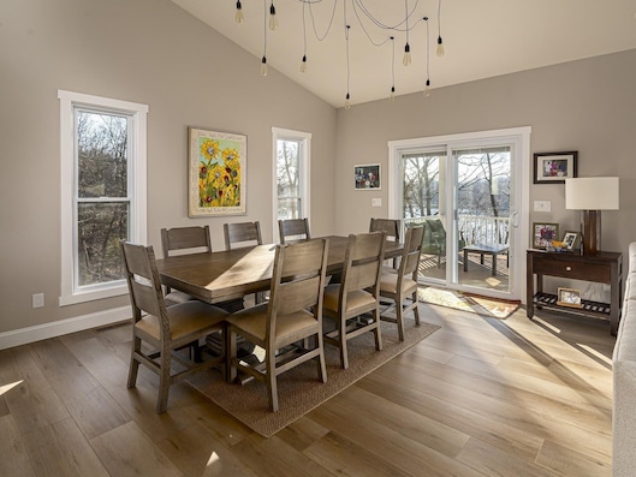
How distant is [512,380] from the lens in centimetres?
248

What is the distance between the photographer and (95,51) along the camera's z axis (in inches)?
139

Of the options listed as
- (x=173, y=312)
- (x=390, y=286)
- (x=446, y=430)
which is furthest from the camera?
(x=390, y=286)

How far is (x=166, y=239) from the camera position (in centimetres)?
314

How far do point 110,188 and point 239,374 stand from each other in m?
2.37

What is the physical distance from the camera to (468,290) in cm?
468

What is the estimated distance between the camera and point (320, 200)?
570 centimetres

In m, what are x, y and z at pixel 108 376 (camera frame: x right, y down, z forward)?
(-1.42, 0.94, 2.67)

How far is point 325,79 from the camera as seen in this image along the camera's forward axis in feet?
16.4

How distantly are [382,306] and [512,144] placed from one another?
2.36 m

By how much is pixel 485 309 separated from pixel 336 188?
289cm

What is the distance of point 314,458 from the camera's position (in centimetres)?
182

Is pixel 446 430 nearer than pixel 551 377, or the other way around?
pixel 446 430

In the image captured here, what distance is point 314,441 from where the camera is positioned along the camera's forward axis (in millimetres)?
1938

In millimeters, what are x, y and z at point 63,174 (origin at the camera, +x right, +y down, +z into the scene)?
(-2236, -563, 3437)

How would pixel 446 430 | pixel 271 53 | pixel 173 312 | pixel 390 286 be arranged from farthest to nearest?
pixel 271 53 > pixel 390 286 > pixel 173 312 > pixel 446 430

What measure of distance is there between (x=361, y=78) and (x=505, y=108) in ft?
5.85

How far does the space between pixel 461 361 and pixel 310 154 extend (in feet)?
12.0

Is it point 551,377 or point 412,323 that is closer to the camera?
point 551,377

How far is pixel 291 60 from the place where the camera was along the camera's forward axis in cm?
470

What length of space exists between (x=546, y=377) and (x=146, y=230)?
147 inches

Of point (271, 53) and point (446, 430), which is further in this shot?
point (271, 53)

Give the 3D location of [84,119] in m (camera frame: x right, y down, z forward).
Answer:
(-2.16, -1.11, 3.60)
